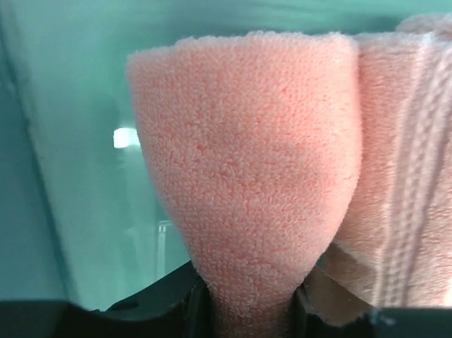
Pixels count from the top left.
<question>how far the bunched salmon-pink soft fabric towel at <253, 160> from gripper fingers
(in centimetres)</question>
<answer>7.5</answer>
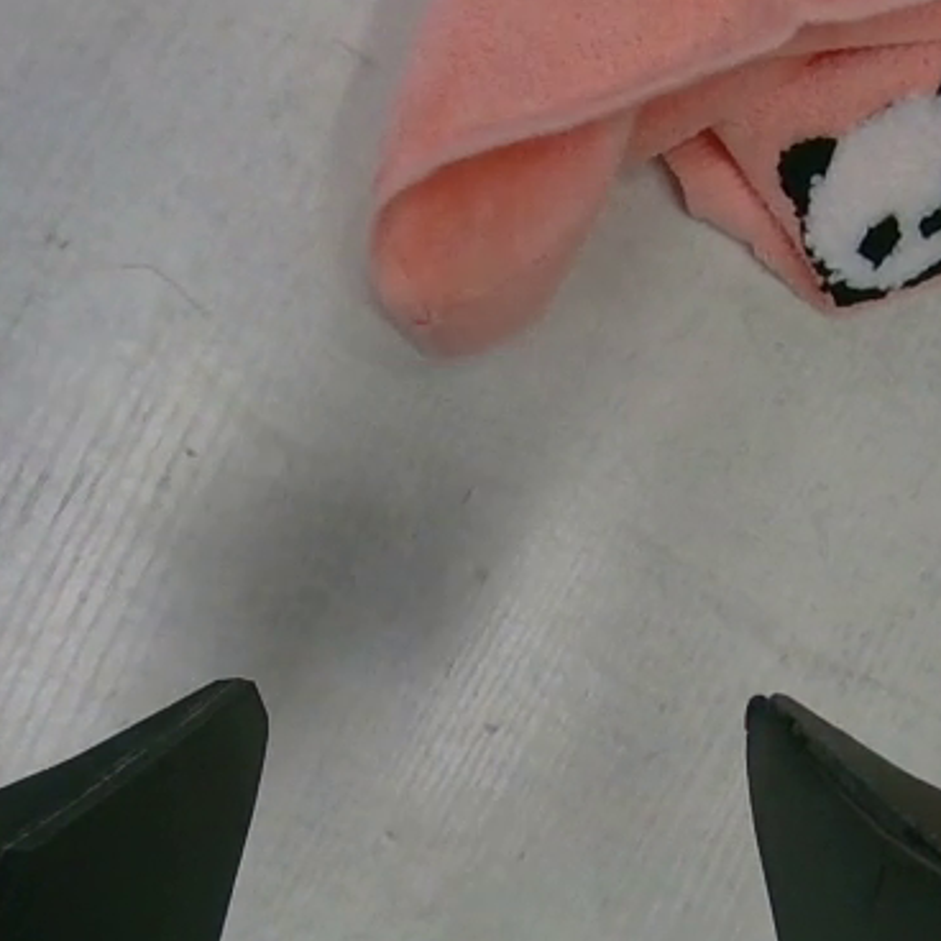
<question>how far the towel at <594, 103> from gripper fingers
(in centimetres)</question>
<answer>12.2</answer>
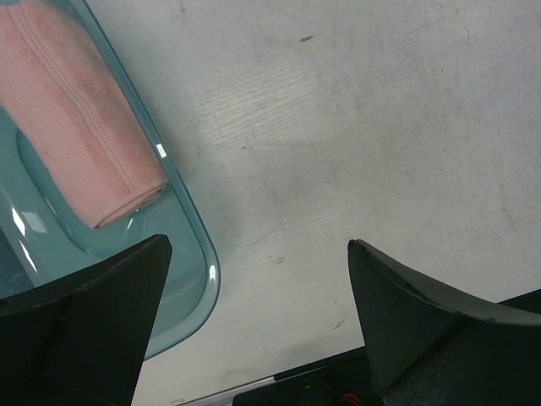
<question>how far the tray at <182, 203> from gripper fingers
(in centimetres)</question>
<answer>18.1</answer>
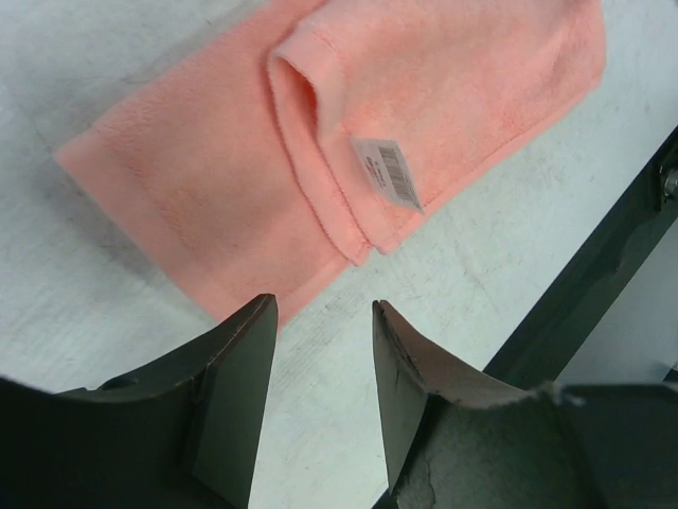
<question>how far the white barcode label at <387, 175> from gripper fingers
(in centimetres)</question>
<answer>7.2</answer>
